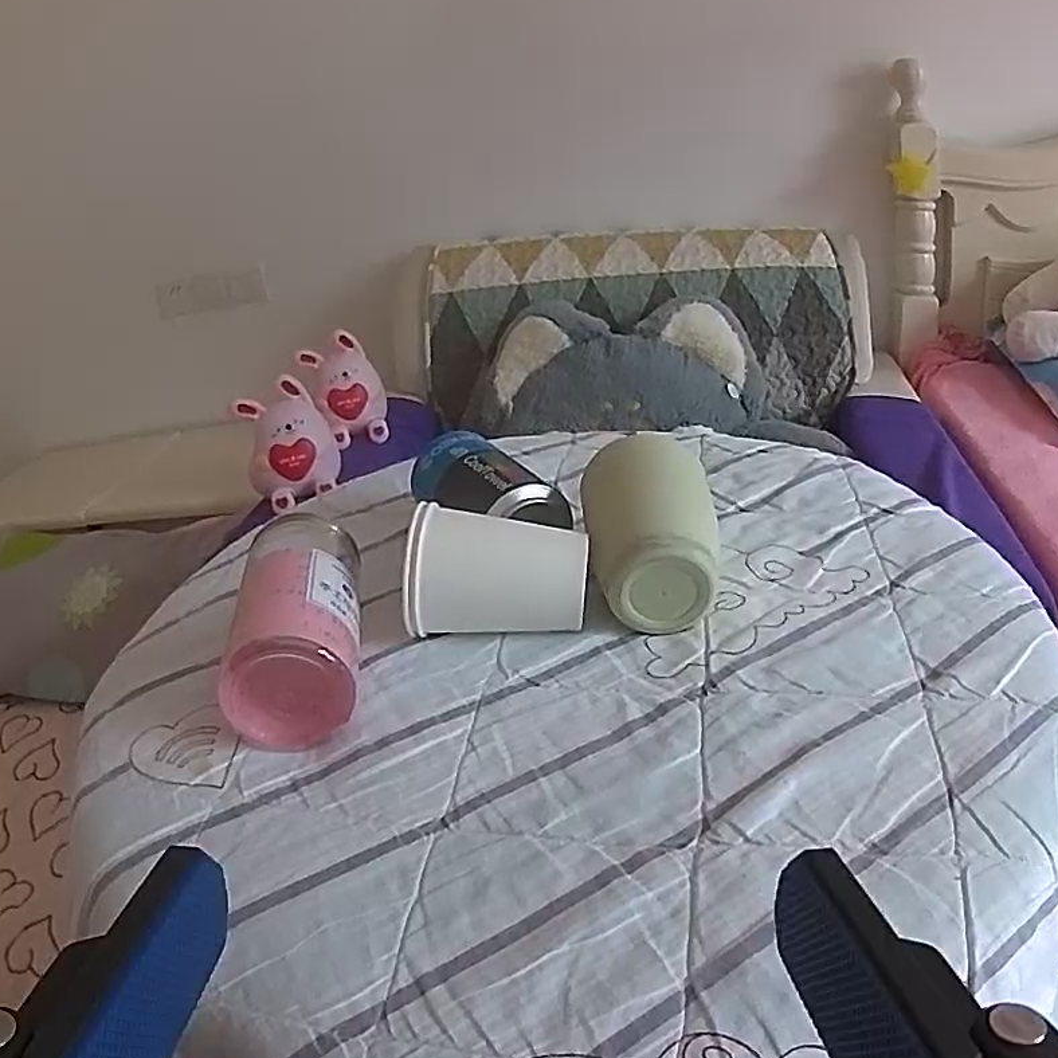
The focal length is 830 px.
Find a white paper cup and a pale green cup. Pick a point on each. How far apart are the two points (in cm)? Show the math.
White paper cup: at (474, 575), depth ≈ 41.9 cm
Pale green cup: at (646, 490), depth ≈ 43.2 cm
Gap across the image ≈ 10.2 cm
Depth gap = 43.2 - 41.9 = 1.3 cm
Straight-line distance = √(gap across the image² + depth gap²) = √(10.2² + 1.3²) = 10.3 cm
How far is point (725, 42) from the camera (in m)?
1.035
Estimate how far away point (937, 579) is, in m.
0.439
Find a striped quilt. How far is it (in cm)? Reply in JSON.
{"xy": [504, 1035], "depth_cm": 25.7}
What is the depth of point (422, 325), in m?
1.250
